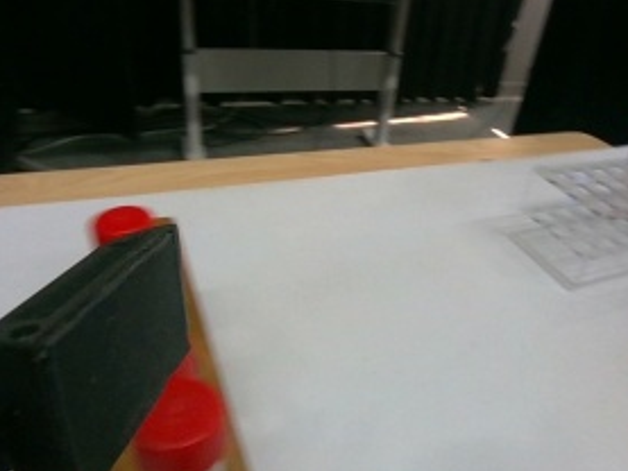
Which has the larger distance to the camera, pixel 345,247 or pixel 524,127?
The farther one is pixel 524,127.
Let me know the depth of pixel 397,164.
About 0.58 meters.
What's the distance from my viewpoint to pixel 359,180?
It's roughly 0.50 meters from the lens.
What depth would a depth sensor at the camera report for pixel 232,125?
Approximately 2.12 meters.
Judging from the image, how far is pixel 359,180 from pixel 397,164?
Around 0.11 meters, point to point.
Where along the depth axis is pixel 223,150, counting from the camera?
Roughly 1.93 meters from the viewpoint.
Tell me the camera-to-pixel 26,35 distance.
Somewhere near 1.72 meters.
